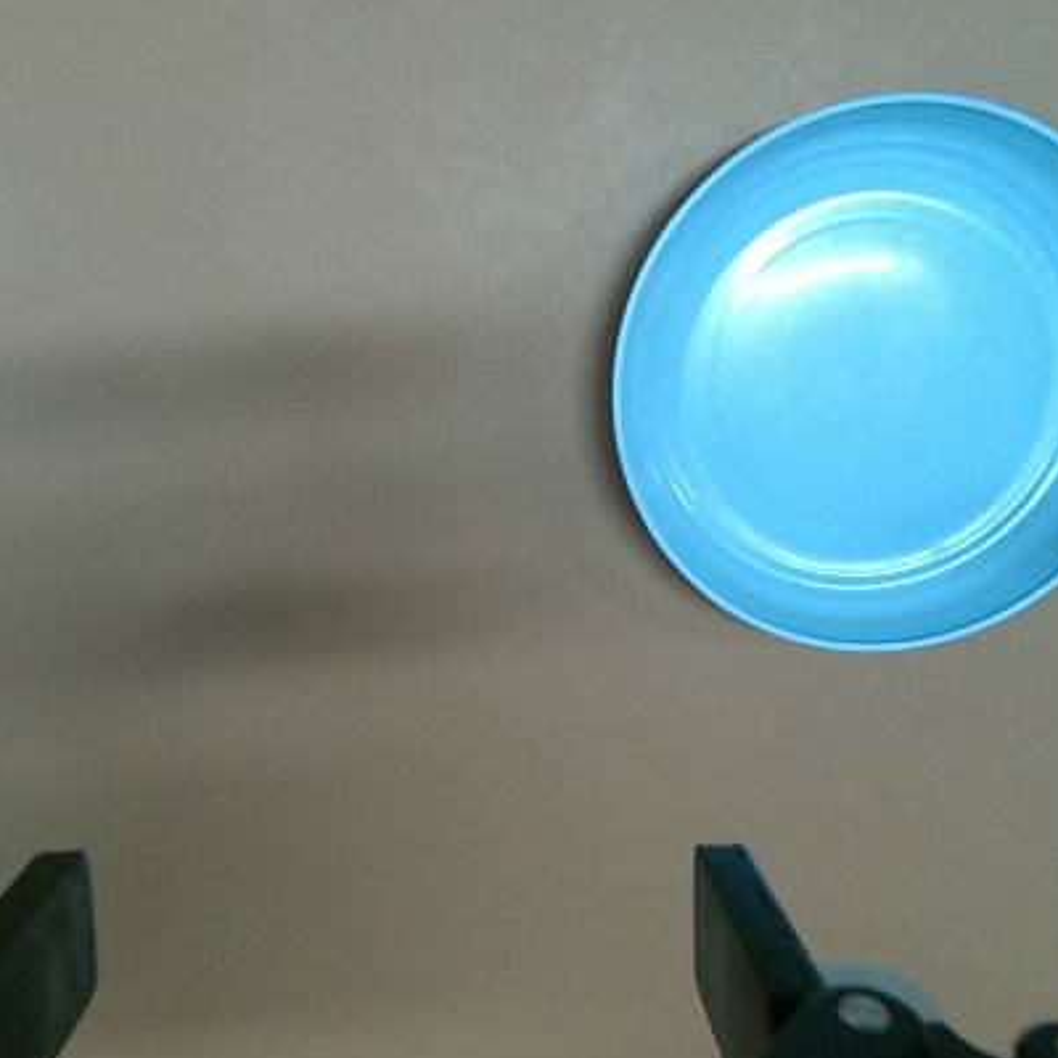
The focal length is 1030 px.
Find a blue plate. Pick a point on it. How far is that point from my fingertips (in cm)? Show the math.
Where the fingertips would meet: pixel (395, 861), depth ≈ 16.4 cm
Blue plate: pixel (895, 350), depth ≈ 37.5 cm
Ahead = object depth - fingertip depth = 37.5 - 16.4 = 21.1 cm
Right of the fingertips ≈ 17.0 cm
Down from the fingertips ≈ -11.1 cm
Total distance = √(ahead² + right² + down²) = √(21.1² + 17.0² + (-11.1)²) = 29.3 cm
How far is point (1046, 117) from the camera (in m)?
0.36
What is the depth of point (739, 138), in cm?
36.6
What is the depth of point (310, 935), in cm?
43.8
